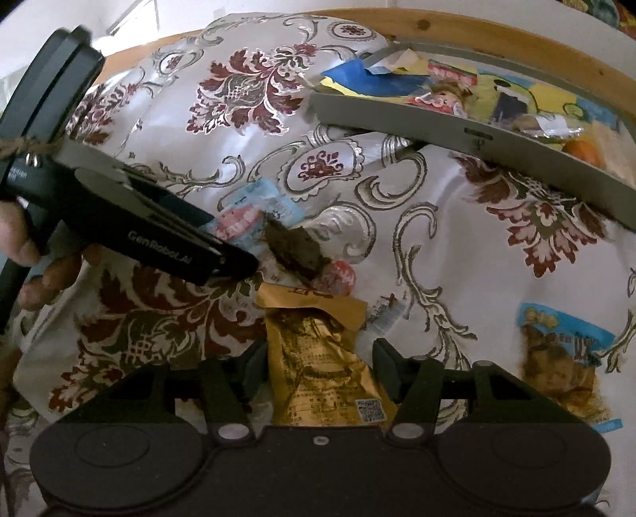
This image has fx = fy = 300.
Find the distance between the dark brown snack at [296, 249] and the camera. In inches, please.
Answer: Looks like 7.9 inches.
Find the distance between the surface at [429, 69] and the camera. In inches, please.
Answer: Looks like 10.1 inches.
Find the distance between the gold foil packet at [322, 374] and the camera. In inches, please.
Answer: Looks like 4.9 inches.
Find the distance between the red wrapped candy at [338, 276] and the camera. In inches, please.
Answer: Looks like 7.5 inches.
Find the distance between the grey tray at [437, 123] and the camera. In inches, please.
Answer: Looks like 8.0 inches.
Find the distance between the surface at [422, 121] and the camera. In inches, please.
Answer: Looks like 8.4 inches.
